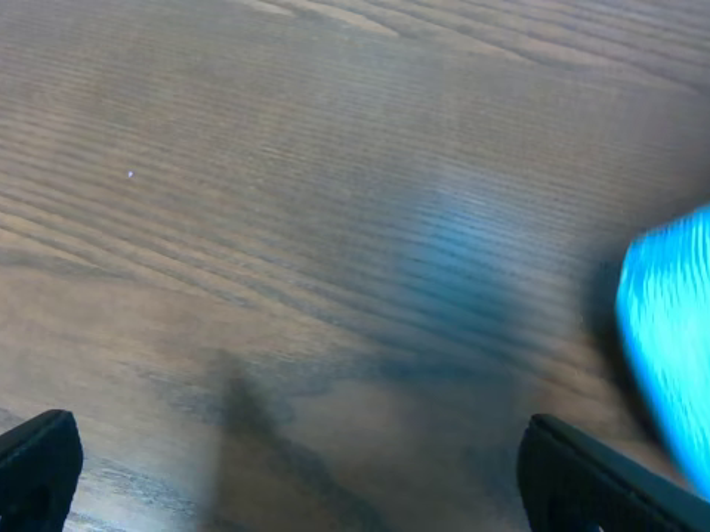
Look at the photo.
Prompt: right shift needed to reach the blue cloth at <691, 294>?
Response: yes

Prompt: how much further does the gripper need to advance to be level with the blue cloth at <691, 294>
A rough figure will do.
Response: 56 millimeters

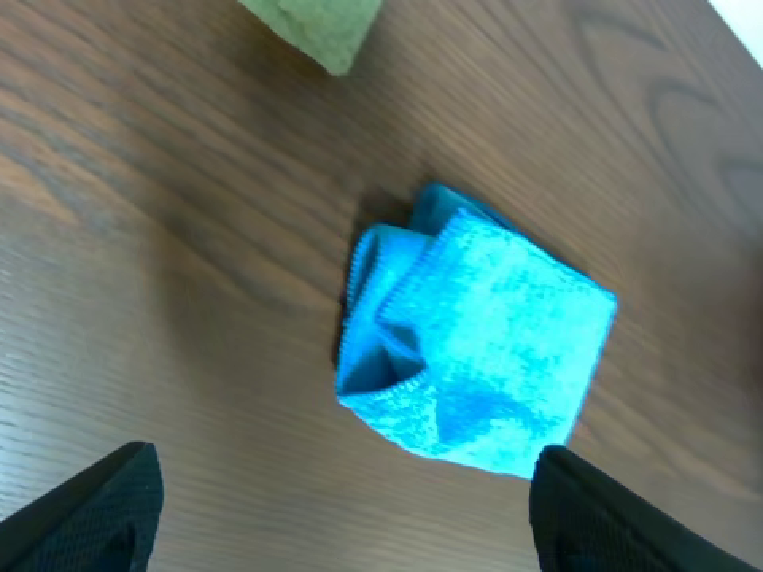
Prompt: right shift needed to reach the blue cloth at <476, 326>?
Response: yes

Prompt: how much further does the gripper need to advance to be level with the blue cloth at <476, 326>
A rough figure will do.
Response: 149 millimeters

